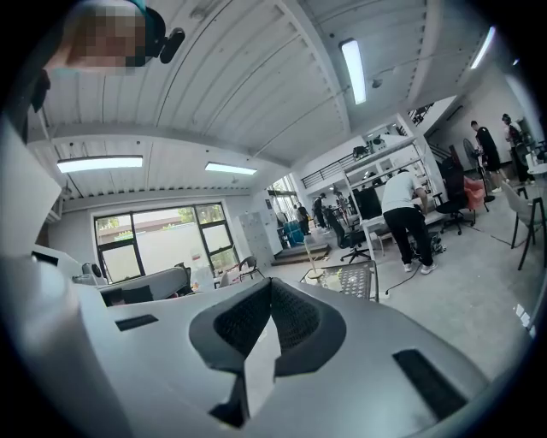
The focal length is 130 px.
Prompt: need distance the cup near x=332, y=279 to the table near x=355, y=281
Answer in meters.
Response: 0.21 m

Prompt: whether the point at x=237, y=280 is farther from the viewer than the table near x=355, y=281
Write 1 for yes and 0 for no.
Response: 1

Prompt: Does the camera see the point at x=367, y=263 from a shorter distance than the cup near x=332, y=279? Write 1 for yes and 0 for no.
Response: 0

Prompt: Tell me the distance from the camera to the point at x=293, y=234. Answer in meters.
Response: 4.85 m

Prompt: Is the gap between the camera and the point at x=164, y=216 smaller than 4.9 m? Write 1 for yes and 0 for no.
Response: 1

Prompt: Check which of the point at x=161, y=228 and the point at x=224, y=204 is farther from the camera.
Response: the point at x=224, y=204

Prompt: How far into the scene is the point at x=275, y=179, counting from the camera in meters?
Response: 4.16 m

